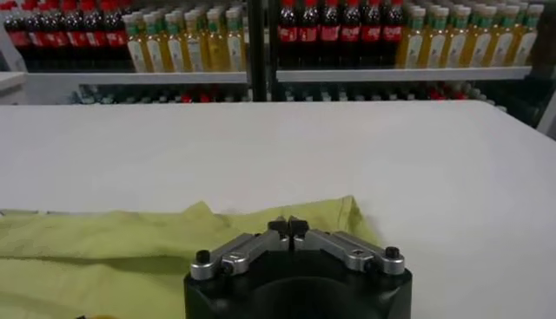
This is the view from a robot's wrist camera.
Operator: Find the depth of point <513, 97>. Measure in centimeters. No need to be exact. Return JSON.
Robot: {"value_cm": 111}
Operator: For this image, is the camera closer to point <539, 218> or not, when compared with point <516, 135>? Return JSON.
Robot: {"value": true}
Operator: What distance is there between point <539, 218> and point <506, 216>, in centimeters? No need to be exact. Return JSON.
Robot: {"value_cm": 3}
